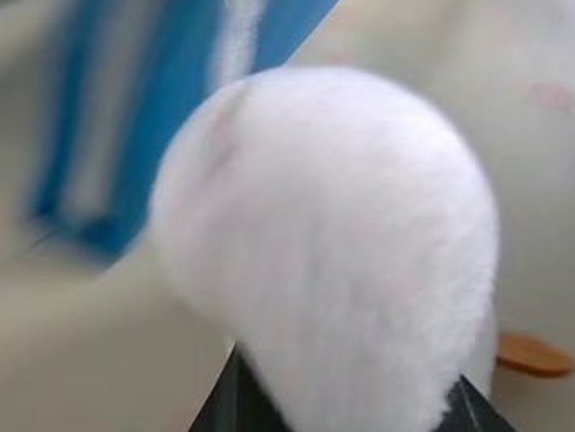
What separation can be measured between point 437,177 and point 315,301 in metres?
0.017

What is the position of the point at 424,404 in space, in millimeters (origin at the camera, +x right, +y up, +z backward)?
(13, -18, -61)

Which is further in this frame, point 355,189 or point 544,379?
point 544,379

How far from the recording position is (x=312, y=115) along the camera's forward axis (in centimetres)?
6.9

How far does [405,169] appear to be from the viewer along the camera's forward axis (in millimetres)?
65

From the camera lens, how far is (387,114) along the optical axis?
6.9 centimetres

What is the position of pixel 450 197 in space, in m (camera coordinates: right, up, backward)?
(0.016, 0.002, -0.065)

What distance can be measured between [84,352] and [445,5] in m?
0.218

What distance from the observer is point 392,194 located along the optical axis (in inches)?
2.51

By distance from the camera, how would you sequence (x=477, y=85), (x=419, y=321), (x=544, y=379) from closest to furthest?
1. (x=419, y=321)
2. (x=544, y=379)
3. (x=477, y=85)

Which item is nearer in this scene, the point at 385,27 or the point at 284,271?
the point at 284,271

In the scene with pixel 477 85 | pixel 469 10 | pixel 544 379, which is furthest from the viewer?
pixel 469 10

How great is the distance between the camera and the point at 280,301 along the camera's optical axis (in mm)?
64

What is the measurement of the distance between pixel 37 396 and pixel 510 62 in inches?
8.24

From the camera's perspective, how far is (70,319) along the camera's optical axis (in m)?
0.117

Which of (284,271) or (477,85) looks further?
(477,85)

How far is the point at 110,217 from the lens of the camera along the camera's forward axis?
0.122m

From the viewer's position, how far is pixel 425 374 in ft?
0.202

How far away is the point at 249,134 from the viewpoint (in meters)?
0.070

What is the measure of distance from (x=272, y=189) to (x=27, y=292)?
0.070 metres

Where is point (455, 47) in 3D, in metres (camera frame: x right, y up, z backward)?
(0.061, 0.061, -0.247)
